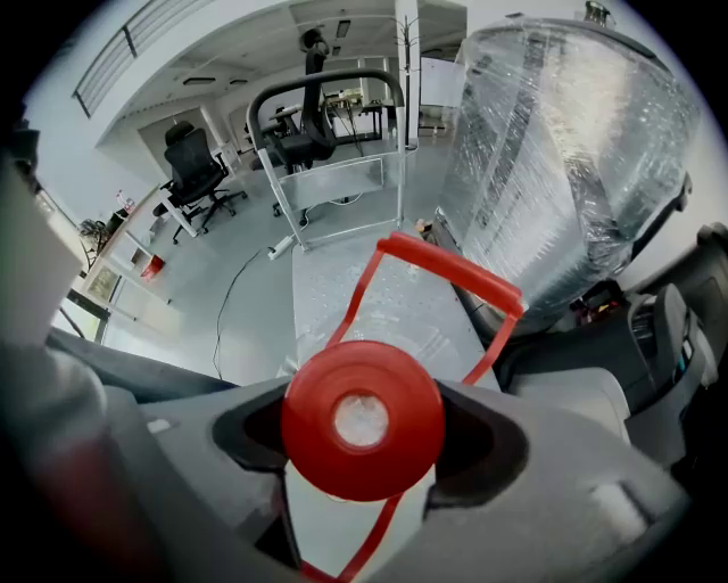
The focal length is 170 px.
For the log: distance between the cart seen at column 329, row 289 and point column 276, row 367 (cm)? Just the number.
44.9
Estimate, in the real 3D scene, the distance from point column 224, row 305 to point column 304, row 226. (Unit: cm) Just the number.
74.6
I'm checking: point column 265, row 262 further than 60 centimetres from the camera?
Yes
